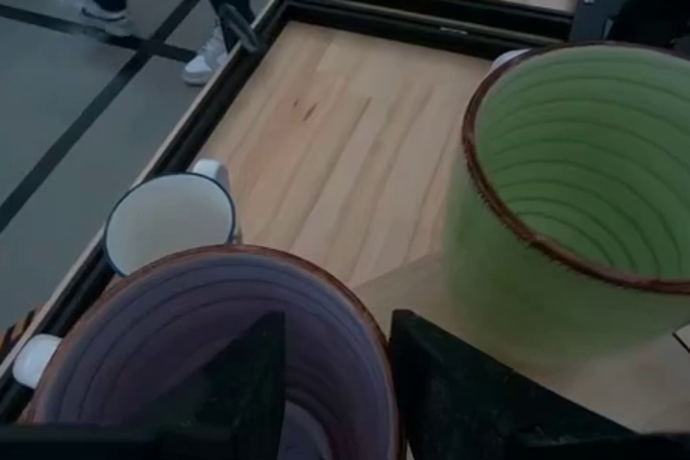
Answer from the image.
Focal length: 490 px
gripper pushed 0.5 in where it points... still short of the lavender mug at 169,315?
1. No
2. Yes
2. Yes
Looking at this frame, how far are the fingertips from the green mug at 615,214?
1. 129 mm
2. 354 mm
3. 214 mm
1. 129 mm
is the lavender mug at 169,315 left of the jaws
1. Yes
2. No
1. Yes
